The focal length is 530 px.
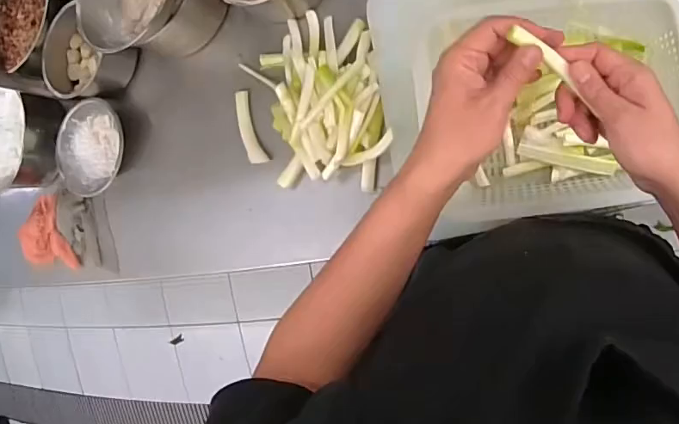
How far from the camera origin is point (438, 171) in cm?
39.2

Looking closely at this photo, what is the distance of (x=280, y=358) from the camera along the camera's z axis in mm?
470

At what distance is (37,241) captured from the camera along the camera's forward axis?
0.862 m

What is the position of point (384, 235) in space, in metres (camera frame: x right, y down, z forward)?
(0.035, 0.019, 0.417)

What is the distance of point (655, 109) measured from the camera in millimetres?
335

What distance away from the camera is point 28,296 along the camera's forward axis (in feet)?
7.444

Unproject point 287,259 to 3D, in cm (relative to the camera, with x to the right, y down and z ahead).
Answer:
(-7.7, 7.0, 77.4)

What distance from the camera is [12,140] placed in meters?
0.818

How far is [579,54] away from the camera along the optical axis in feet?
1.193

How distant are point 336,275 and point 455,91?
178 millimetres

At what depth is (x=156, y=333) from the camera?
78.57 inches

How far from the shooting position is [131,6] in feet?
2.270

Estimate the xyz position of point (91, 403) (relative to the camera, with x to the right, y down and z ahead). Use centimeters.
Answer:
(-121.9, 94.2, 223.1)
